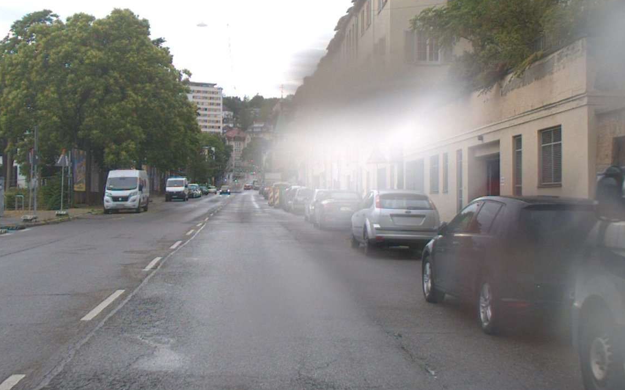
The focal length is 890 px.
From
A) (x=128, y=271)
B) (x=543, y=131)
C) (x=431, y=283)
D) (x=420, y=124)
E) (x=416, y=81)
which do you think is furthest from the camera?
(x=416, y=81)

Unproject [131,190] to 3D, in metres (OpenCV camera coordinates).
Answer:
(-10.37, -0.22, 50.54)

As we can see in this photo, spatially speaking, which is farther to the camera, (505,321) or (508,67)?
(508,67)

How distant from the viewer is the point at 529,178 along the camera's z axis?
23.8m

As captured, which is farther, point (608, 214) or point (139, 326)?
point (139, 326)

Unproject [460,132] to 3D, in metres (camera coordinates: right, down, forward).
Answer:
(5.14, -2.09, 31.03)

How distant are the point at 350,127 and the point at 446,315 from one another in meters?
52.1

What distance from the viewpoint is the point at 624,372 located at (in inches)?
247

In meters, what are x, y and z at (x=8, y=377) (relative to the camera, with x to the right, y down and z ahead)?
(-2.41, 1.38, 6.97)

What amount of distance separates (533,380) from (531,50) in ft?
58.3

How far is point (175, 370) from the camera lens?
24.4 feet

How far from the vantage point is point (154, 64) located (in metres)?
57.6

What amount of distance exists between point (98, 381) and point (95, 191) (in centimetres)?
5701

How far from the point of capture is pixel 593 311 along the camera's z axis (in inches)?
271

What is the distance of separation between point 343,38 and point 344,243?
1866 inches

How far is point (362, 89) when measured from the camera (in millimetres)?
57212

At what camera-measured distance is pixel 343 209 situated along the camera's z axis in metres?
31.2

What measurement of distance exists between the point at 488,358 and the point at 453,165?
24.7m

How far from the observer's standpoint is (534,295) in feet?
30.4

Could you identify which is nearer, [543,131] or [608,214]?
[608,214]

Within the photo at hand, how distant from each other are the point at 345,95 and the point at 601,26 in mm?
48858

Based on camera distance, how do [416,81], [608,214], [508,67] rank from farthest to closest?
[416,81], [508,67], [608,214]

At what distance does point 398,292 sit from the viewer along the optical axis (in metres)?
13.1
